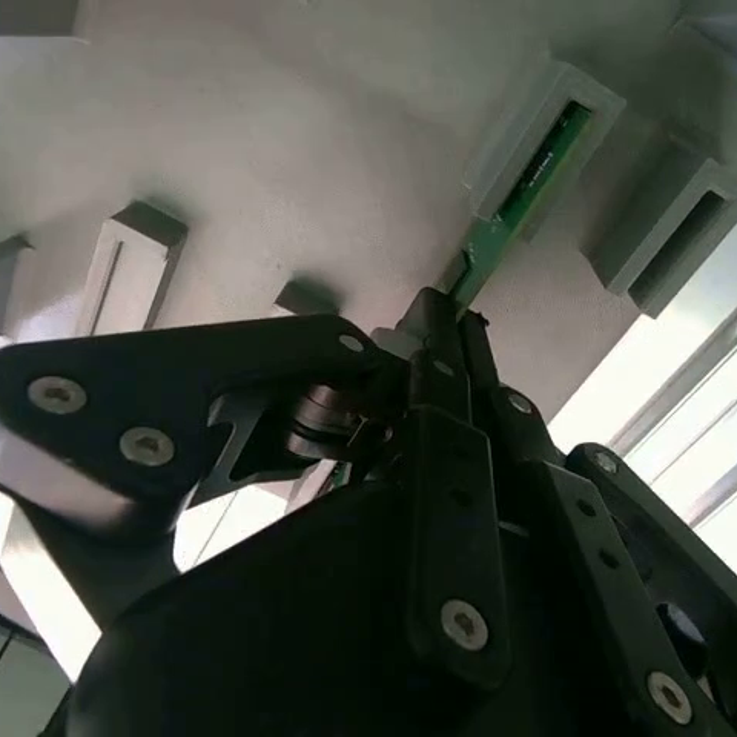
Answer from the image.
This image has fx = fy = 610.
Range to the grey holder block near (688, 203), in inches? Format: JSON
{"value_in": 5}

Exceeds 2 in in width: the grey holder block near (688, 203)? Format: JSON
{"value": false}

